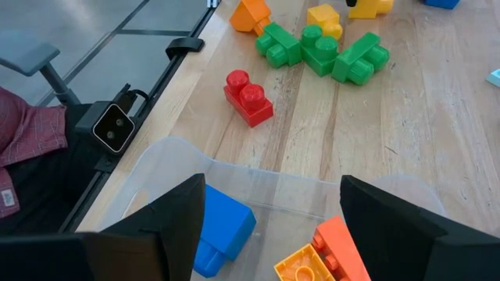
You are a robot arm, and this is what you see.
quick one: does the blue block @ (x=230, y=222) move right or left to get to the orange brick @ (x=333, y=245)?
=> right
If the orange brick @ (x=333, y=245) stays put, does the yellow block @ (x=323, y=16) need a nudge closer to the camera or farther from the camera to meet it?
=> closer
So to get the blue block @ (x=230, y=222) to the yellow block @ (x=323, y=16), are we moving it closer to the camera or farther from the camera?
=> farther
Across the image, toward the yellow block @ (x=323, y=16), which way does the blue block @ (x=230, y=222) need to go? Left or right?
=> right
Say whether the blue block @ (x=230, y=222) appears up or down from the yellow block @ (x=323, y=16) in the image.
=> down
